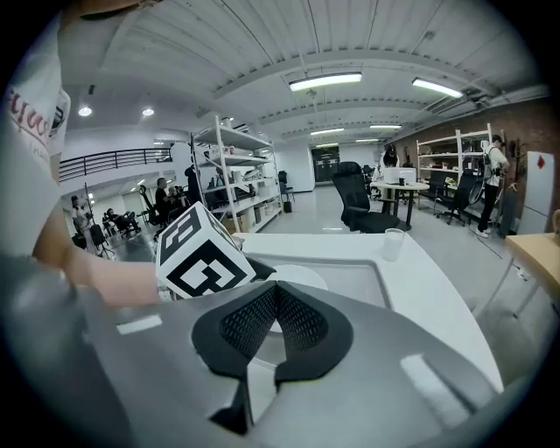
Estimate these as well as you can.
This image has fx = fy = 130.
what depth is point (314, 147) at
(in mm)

I'd say 4379 mm.

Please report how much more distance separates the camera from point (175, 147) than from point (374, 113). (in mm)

Point (175, 147) sits 2135 mm further back.

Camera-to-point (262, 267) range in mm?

I'd estimate 215 mm.

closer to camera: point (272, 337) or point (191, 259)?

That's point (191, 259).

